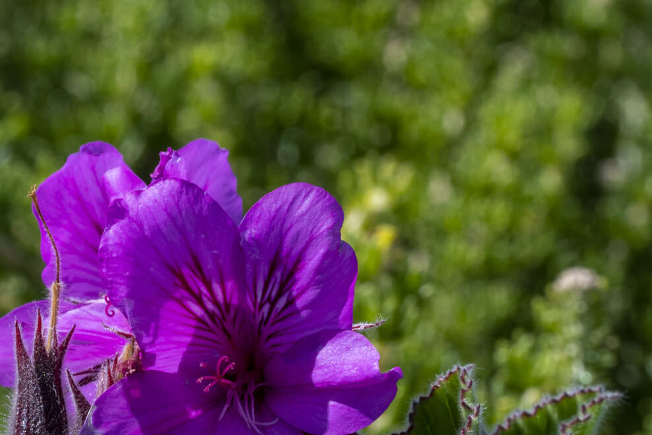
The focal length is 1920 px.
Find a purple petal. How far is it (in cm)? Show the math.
Position in the image: (176, 275)
Edges: (149, 188), (206, 372)
Apparent size = √((206 − 149)² + (372 − 188)²) = 193 px
Real size ≈ 2.2 cm
Depth = focal length × real size ÷ apparent size = 1920 × 2.2 ÷ 193 = 21.9 cm
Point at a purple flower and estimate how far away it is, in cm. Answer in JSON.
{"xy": [228, 360], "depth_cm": 23.1}
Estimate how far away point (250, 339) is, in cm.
23.3
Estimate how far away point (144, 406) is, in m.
0.22
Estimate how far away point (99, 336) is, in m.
0.24
